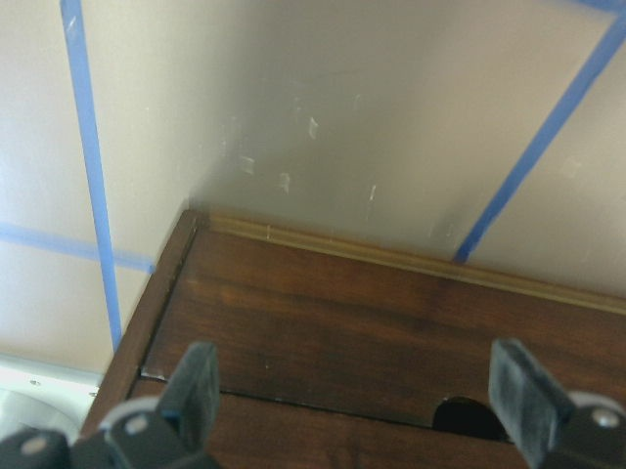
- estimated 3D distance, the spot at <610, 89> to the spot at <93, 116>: 26.7cm
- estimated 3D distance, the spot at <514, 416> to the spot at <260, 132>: 18.6cm
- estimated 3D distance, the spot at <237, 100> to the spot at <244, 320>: 11.6cm
